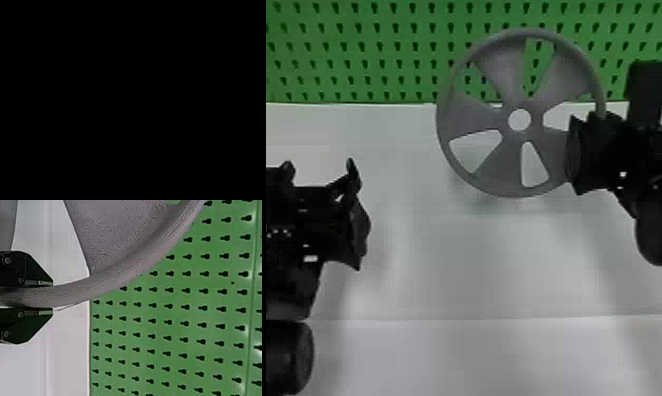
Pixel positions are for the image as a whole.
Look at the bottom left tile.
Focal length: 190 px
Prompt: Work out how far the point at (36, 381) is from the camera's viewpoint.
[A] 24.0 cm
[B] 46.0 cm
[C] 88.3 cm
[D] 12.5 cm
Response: [B] 46.0 cm

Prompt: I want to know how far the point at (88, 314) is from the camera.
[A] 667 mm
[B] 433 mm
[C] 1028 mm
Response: [A] 667 mm

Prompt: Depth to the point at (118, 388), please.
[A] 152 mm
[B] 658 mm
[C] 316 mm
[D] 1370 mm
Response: [B] 658 mm

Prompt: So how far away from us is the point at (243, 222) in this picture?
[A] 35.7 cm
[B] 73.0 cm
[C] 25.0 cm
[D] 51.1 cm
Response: [D] 51.1 cm

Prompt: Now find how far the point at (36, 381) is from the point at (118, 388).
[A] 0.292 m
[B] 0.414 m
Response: [A] 0.292 m

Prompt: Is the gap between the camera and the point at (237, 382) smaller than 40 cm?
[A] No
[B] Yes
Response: [A] No

